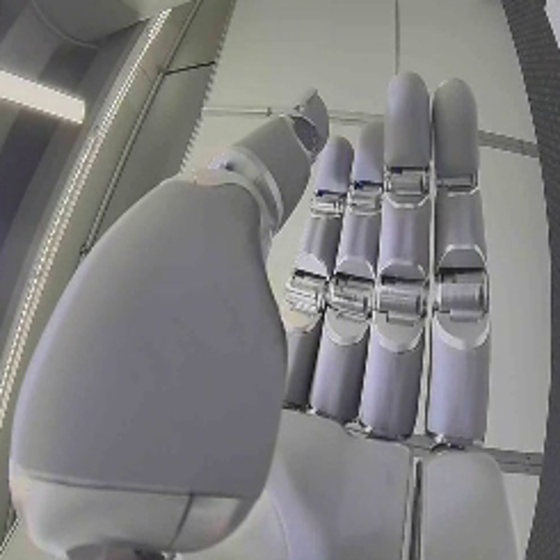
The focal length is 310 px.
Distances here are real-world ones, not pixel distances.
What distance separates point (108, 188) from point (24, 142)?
567 millimetres

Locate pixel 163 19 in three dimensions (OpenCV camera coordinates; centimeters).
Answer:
(-59.6, -107.7, 126.9)

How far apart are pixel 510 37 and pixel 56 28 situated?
87.99 inches

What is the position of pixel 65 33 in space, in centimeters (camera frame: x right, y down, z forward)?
(-118.8, -107.1, 119.4)

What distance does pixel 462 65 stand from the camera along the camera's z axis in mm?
940

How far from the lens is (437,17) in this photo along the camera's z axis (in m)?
0.956

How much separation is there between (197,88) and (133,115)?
14.78 inches

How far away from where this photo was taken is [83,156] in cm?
113.5

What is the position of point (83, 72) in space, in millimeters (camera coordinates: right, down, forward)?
(-1101, -914, 1319)

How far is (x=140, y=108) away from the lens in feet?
4.665

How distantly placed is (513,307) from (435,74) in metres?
0.699

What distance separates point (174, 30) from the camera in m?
1.464

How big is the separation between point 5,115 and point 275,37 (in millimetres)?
1458

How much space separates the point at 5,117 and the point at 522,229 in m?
2.327

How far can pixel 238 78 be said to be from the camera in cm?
118.8

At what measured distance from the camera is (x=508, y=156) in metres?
0.884

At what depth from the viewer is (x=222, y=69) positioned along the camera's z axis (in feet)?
4.014

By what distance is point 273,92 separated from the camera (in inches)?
44.36
